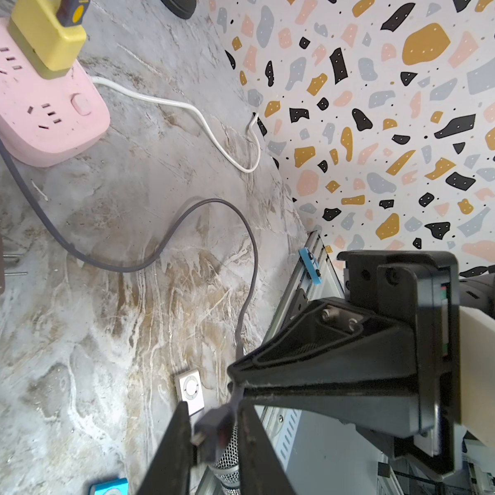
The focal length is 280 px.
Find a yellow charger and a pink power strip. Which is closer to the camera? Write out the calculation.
Yellow charger: pixel (49, 38), depth ≈ 20.3 cm
Pink power strip: pixel (49, 117), depth ≈ 22.5 cm
Compare the depths: 20.3 < 22.5
Answer: yellow charger
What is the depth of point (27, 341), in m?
0.205
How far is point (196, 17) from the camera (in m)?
0.505
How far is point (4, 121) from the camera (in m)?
0.202
